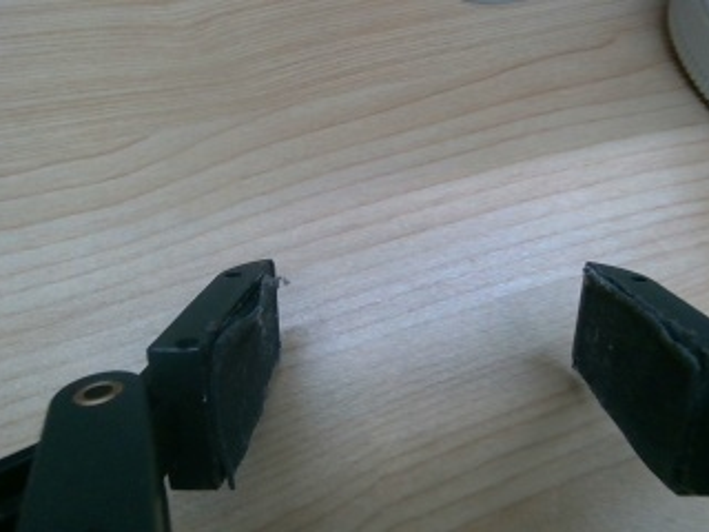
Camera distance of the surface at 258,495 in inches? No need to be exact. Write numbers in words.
four inches
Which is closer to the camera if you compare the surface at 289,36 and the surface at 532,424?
the surface at 532,424
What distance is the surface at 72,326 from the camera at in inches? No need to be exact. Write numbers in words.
four inches
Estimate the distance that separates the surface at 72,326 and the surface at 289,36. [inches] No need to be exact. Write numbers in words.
four inches
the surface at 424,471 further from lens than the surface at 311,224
no
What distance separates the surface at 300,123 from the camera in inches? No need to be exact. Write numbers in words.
six inches
